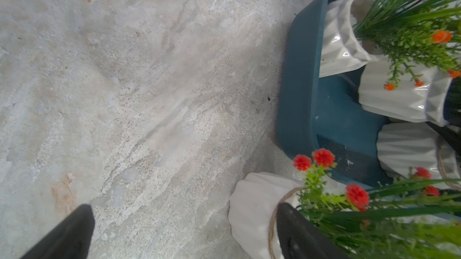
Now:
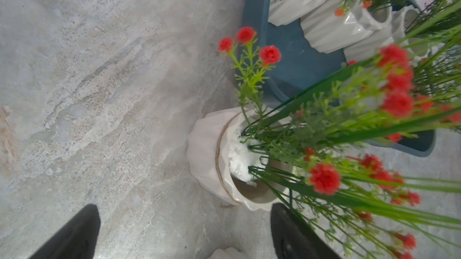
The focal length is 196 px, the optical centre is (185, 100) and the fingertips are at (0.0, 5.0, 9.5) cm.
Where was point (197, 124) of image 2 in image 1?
[238, 185]
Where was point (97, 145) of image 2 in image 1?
[147, 208]
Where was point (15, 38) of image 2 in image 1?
[78, 107]
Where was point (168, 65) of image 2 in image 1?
[212, 125]
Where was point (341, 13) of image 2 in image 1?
[392, 88]
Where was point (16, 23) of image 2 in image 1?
[80, 93]
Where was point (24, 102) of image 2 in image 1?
[84, 169]
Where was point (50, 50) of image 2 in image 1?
[108, 116]
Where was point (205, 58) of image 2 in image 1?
[246, 116]
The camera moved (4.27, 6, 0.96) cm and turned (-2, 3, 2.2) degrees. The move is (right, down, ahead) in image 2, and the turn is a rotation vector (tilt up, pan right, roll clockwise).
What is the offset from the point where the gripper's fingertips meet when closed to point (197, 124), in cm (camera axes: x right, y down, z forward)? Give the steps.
Same point in image 1: (238, 185)
Lens distortion: small
With the camera's turn undone = (238, 185) rotated by (2, -3, -2.2) degrees = (229, 174)
Disparity in y = 174 - 124 = 50 px
Pixels from centre = 174 - 100 = 74 px
Depth = (focal length × move down - pixels from centre × move ahead) / disparity = (196 × 6 - 74 × 0.96) / 50 = (1176 - 71.04) / 50 = 1104.96 / 50 = 22.1 cm
Right of the camera = (x - centre x) × depth / focal length = (197 - 185) × 22.1 / 196 = 1.4 cm
Down from the camera = (y - centre y) × depth / focal length = (124 - 100) × 22.1 / 196 = 2.7 cm
Offset = (right, down, depth) - fingertips = (1.4, 2.7, 22.1) - (0.0, 5.0, 9.5) = (1.4, -2.3, 12.6) cm
If I closed now, would that point be between the fingertips? no
